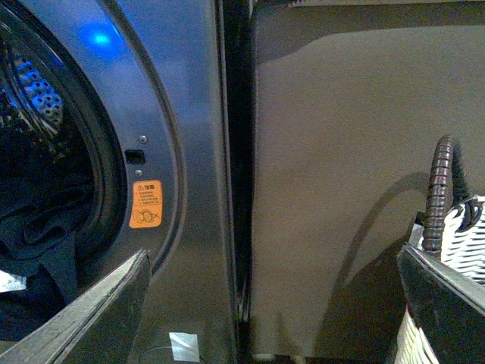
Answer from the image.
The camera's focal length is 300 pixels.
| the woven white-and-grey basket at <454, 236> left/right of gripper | right |
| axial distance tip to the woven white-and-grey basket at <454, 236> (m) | 0.153 |
